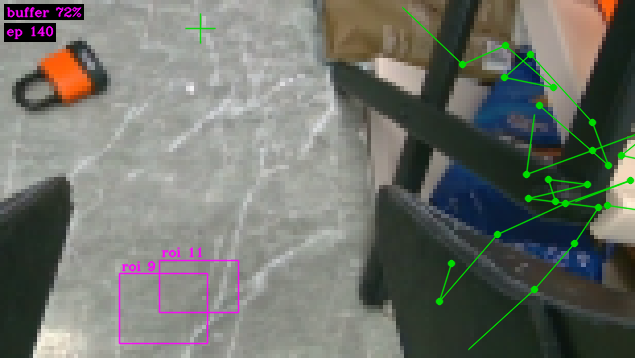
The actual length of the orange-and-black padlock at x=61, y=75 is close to 71 millimeters.
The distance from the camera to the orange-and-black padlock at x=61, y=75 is 435 millimeters.
